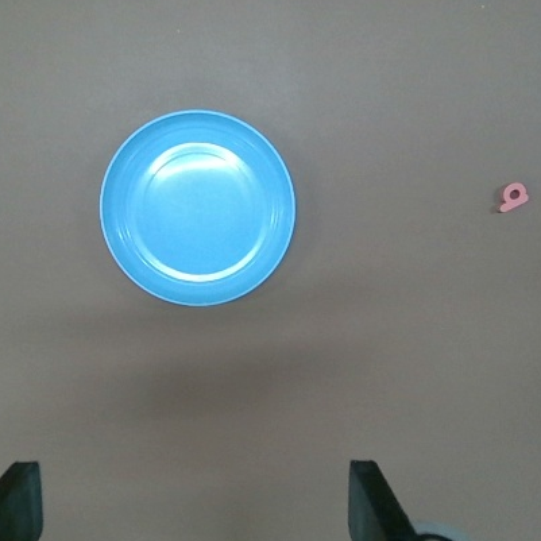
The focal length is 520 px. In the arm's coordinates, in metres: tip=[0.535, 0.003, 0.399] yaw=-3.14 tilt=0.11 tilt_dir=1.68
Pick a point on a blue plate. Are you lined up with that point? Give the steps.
Blue plate: at (196, 200)
Going straight down, the gripper lands at: (215, 260)
Error right in the image ≈ -0.018 m
Error up in the image ≈ 0.063 m
Image right, in the arm's axes = (cos(yaw), sin(yaw)) = (cos(-3.14), sin(-3.14)) = (-1.000, -0.002)
Image up, in the arm's axes = (-sin(yaw), cos(yaw)) = (0.002, -1.000)
Move = error right * image right + error up * image up = -0.018 * (-1.000, -0.002) + 0.063 * (0.002, -1.000) = (0.018, -0.063) m
Target = tip + move = (0.535, 0.003) + (0.018, -0.063) = (0.553, -0.060) m
Length of the move = sqrt(0.018^2 + (-0.063)^2) = 0.066 m
Lined up (within 0.02 m)? 0.066 >= 0.02, so no
